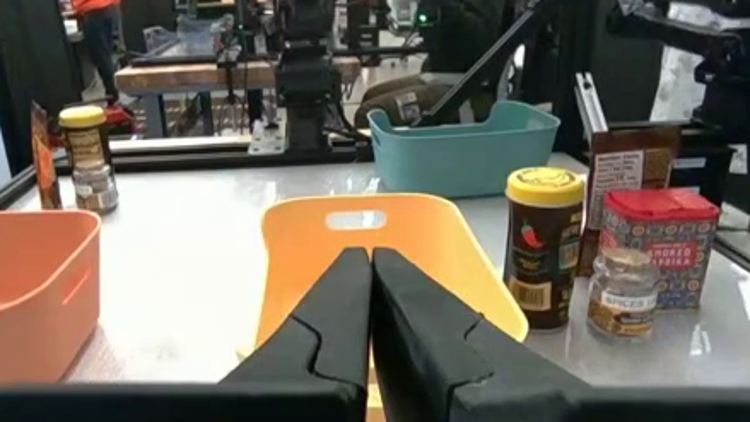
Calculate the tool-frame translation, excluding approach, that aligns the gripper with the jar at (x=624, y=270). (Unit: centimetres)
18.6 cm to the right and 12.3 cm down
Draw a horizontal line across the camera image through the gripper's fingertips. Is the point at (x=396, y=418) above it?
no
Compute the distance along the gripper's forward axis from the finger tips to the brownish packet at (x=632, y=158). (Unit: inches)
12.0 in
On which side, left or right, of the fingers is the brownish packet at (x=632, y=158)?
right
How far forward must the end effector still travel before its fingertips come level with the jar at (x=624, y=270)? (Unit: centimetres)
22.2 cm
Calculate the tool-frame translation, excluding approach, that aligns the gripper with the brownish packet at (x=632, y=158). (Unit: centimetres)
22.5 cm to the right and 7.3 cm down
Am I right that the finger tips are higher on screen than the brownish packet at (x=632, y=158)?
no
